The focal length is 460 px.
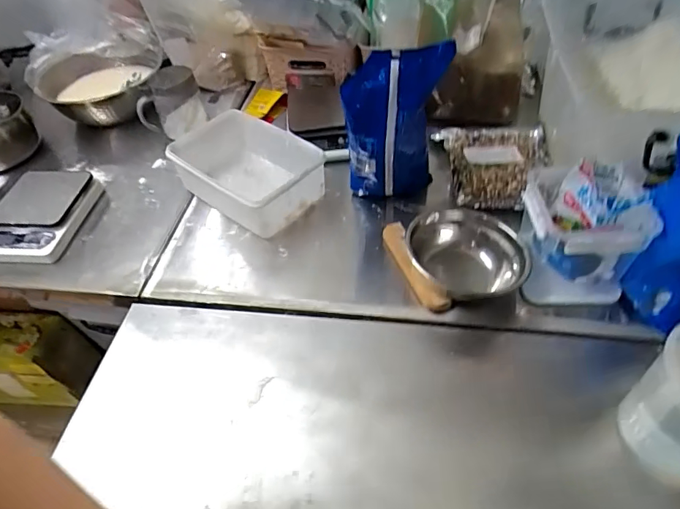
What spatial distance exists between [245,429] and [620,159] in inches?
20.18

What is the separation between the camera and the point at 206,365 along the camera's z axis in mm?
552

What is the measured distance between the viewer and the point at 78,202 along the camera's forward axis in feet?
2.42

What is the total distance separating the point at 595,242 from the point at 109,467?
0.55 metres

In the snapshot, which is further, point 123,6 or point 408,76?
point 123,6

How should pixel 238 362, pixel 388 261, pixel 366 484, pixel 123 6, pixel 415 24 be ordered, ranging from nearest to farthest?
pixel 366 484 < pixel 238 362 < pixel 388 261 < pixel 415 24 < pixel 123 6

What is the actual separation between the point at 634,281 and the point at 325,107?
0.66 meters

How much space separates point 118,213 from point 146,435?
1.291 ft

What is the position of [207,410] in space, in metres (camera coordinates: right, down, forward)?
(-0.147, 0.174, 0.517)

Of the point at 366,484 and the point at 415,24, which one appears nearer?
the point at 366,484

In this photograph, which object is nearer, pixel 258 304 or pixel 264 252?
pixel 258 304

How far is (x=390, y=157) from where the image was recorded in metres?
0.63

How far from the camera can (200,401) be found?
52.4 cm

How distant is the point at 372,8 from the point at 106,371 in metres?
0.81

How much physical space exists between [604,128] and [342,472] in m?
0.46

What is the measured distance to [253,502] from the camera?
17.67 inches

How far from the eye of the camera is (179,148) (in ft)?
2.73

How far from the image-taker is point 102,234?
71.2 cm

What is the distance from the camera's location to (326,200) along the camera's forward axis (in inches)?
28.68

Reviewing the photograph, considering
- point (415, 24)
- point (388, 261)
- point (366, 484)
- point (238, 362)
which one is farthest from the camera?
point (415, 24)

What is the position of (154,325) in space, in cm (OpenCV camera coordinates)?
(-24.0, 9.1, 59.7)

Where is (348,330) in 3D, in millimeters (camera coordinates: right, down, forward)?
(10, 94, 572)

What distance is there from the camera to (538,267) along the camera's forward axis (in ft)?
1.82
